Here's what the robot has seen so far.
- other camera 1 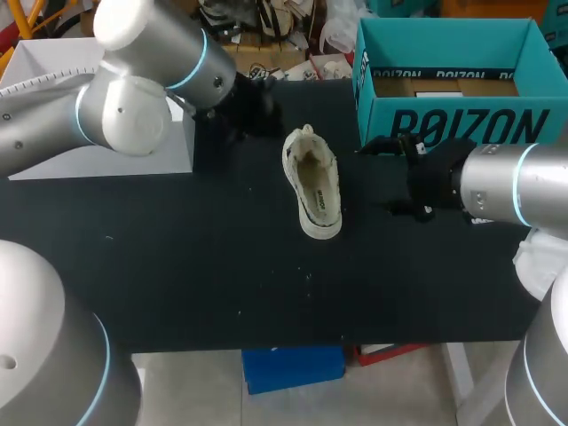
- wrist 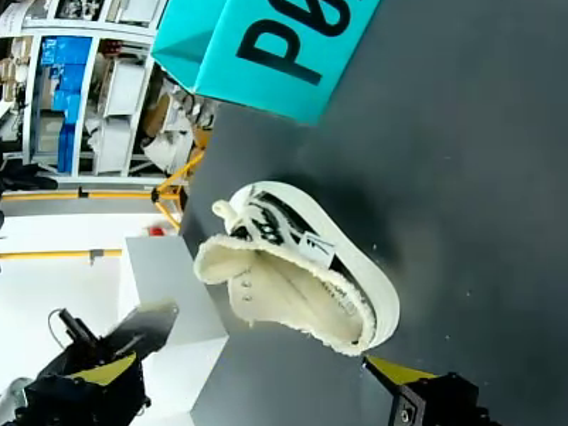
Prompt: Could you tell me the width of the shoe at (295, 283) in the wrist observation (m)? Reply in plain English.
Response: The true width of the shoe at (295, 283) in the wrist observation is 0.127 meters.

